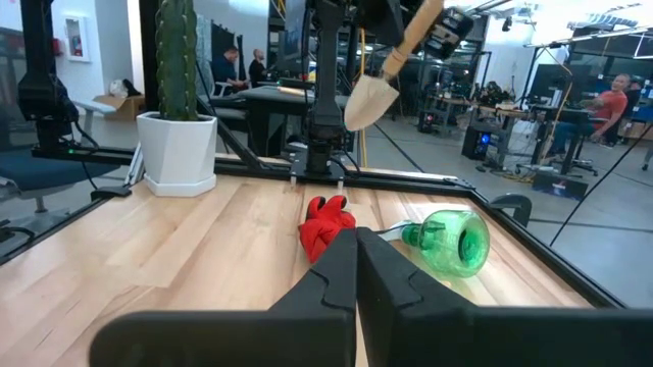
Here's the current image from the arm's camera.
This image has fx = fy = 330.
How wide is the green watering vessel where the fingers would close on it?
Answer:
The true width of the green watering vessel is 0.119 m.
